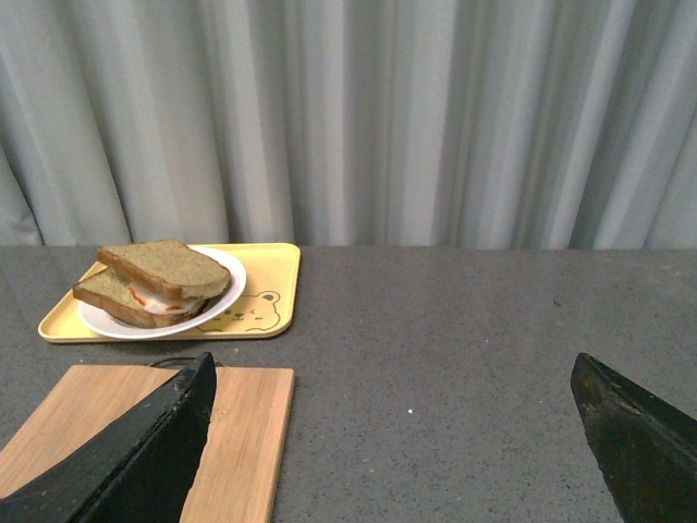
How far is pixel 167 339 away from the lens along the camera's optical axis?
0.53 metres

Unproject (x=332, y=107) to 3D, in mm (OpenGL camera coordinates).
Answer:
(-24, 237, -642)

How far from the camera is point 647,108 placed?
0.61m

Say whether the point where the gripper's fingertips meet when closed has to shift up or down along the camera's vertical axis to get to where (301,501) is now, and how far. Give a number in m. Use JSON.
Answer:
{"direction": "down", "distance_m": 0.166}

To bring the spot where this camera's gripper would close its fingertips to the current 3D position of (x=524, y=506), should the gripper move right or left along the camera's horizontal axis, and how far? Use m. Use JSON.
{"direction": "right", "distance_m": 0.132}

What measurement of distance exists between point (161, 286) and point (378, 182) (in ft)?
1.26

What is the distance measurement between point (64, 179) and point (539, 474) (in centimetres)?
73.3

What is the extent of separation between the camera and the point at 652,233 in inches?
28.48

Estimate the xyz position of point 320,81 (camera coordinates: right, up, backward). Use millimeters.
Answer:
(-41, 272, -632)

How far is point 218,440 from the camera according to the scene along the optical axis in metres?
0.38

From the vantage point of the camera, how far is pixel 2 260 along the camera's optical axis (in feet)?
2.30

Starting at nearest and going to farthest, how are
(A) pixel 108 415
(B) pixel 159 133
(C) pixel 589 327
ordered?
(A) pixel 108 415
(C) pixel 589 327
(B) pixel 159 133

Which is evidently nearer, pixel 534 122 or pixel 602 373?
pixel 602 373

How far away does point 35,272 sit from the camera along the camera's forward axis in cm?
67.0

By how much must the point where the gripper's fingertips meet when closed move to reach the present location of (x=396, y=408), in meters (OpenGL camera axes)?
(0.040, -0.118, -0.329)

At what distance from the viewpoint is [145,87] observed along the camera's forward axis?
589mm

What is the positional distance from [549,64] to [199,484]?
66.2cm

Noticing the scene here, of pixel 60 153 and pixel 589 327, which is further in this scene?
pixel 60 153

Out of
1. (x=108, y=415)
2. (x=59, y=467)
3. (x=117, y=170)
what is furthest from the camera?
(x=117, y=170)

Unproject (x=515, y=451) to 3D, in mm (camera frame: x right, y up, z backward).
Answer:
(149, -165, -386)

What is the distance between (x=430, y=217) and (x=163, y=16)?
0.47 meters

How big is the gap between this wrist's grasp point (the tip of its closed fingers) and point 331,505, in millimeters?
297

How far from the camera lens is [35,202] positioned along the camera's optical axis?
709 millimetres

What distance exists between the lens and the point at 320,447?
1.287 feet

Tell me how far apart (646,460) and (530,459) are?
1.139 feet

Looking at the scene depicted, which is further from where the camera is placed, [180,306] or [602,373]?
[180,306]

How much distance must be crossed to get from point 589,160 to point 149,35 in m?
0.64
